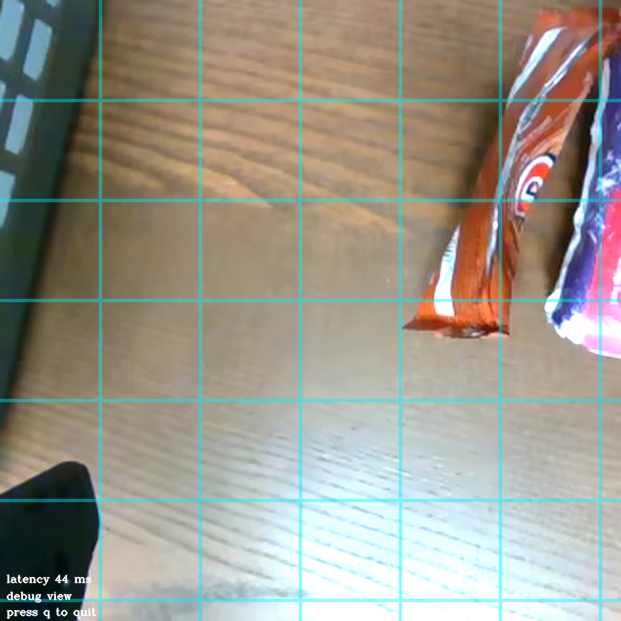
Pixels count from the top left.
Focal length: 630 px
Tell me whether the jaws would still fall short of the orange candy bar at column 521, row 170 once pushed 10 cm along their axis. yes
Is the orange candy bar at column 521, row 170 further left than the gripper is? no
